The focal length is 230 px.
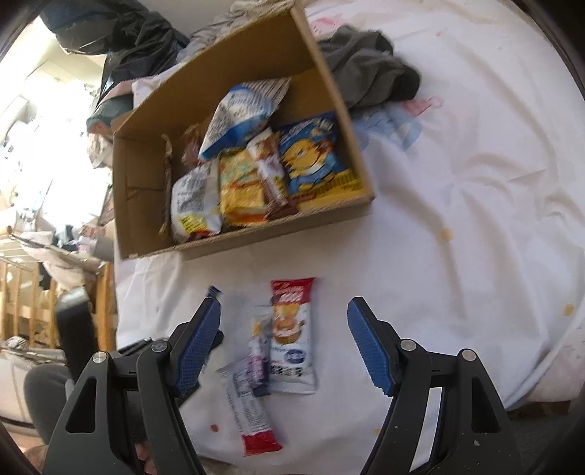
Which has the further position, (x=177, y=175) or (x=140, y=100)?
(x=140, y=100)

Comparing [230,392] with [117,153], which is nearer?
[230,392]

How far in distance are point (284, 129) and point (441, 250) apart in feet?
0.61

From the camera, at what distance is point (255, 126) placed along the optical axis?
0.588 ft

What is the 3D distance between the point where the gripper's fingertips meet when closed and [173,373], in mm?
79

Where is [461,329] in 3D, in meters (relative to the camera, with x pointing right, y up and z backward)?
(0.141, -0.067, -0.126)

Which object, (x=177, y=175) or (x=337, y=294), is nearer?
(x=337, y=294)

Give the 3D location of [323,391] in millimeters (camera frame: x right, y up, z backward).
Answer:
(34, -127, -161)

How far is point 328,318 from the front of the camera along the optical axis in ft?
0.60

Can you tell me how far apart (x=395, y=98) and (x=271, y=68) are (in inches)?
5.92

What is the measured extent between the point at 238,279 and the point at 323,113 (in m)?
0.20

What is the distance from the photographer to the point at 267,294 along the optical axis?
0.22 m

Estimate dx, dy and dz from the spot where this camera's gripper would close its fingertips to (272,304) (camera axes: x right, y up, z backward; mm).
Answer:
(-12, -21, -80)

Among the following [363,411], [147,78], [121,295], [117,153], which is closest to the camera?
[363,411]

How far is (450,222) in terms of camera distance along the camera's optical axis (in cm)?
14.9

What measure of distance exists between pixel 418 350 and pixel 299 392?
137mm

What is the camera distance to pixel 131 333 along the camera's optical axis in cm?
31.0

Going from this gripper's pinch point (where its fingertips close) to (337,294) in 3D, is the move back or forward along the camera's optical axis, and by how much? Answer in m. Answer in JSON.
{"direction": "forward", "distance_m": 0.057}

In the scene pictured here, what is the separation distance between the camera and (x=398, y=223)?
0.18 m

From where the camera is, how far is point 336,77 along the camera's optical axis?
7.89 inches

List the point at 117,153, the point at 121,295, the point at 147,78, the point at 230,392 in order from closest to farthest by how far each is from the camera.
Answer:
the point at 230,392
the point at 117,153
the point at 121,295
the point at 147,78

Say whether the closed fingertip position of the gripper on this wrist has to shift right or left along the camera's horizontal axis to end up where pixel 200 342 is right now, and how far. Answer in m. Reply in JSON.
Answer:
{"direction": "left", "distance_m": 0.036}

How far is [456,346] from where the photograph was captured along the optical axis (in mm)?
124

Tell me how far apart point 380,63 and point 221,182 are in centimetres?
22.8

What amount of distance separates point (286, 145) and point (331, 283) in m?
0.14

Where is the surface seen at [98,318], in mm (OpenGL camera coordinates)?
(-1222, -496, -1051)

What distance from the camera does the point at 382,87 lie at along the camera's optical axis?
192mm
